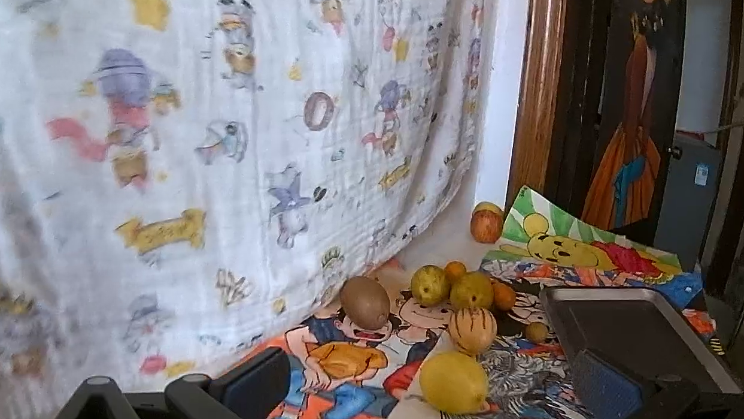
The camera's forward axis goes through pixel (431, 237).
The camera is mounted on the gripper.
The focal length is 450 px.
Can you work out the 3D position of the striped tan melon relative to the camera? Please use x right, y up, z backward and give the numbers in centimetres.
(4.3, -9.0, -45.8)
